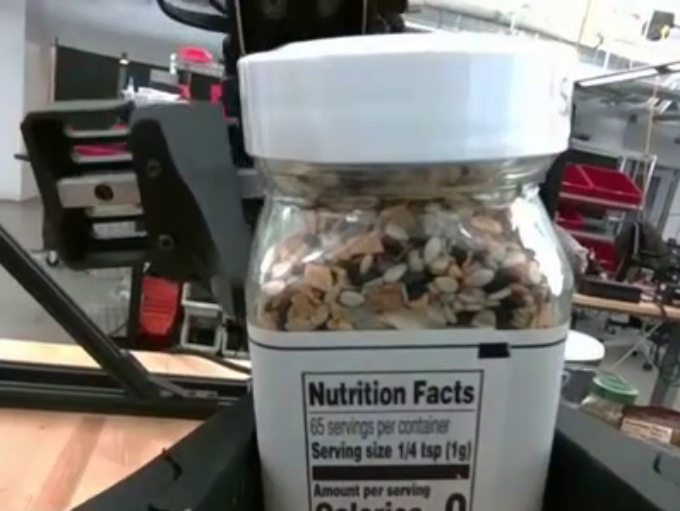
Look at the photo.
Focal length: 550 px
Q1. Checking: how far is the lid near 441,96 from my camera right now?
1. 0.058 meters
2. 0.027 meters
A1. 1

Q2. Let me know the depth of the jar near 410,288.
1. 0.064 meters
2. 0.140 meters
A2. 1

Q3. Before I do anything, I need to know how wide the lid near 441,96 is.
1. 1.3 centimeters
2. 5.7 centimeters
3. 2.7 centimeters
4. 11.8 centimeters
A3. 1

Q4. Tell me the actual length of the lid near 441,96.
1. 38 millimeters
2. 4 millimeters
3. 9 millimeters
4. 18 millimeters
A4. 1

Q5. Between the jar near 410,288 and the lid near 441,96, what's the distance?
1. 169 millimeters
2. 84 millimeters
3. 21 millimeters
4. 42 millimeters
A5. 3

